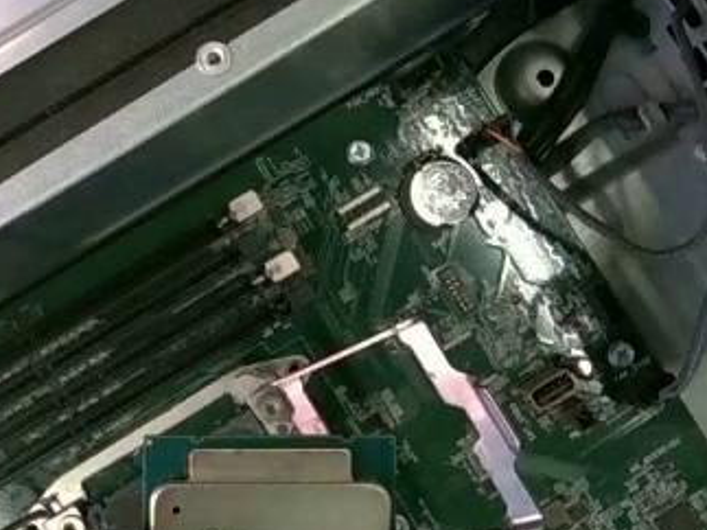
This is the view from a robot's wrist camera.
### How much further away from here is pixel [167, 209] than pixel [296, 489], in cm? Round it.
11

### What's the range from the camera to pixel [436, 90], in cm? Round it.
28

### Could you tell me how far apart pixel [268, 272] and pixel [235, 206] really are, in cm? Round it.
2

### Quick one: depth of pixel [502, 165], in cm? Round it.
28

